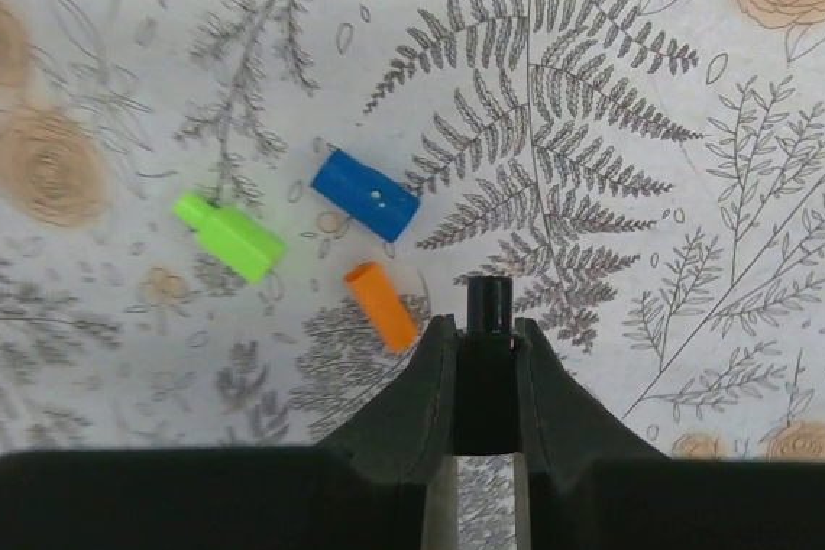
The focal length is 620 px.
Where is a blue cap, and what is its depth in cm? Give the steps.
Pixel: (350, 184)
Edges: (324, 165), (407, 223)
Size in pixels = √((407 − 324)² + (223 − 165)²) = 101 px
True size ≈ 3.0 cm
Depth = focal length × true size ÷ size in pixels = 620 × 3.0 ÷ 101 = 18.4 cm
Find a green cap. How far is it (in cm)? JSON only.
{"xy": [193, 207], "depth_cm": 19.4}
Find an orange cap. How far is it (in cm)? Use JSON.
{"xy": [368, 282], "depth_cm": 20.4}
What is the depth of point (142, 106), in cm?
19.1
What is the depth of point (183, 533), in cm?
3.2
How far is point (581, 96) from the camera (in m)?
0.18
